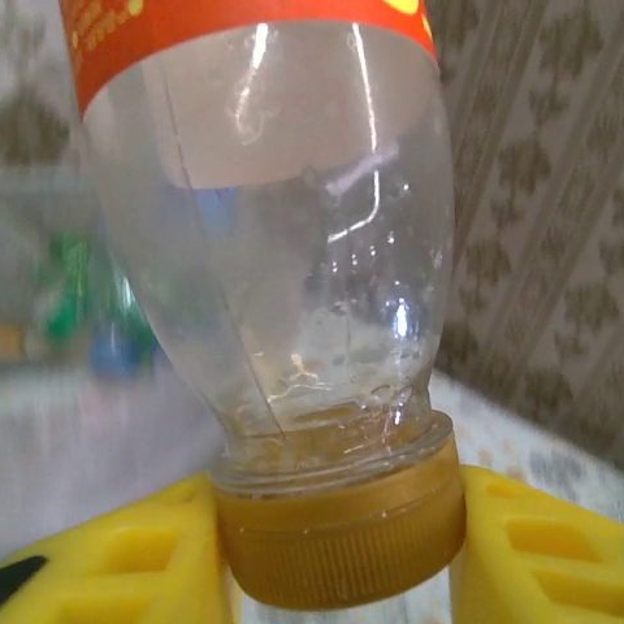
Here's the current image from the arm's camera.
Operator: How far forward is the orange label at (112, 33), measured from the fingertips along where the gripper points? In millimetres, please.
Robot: About 10 millimetres
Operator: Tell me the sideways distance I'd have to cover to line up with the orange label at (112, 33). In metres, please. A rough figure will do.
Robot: Left: 0.03 metres
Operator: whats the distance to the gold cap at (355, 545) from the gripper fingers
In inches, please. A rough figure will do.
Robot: About 1 inch
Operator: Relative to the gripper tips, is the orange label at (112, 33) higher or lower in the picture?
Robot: Higher
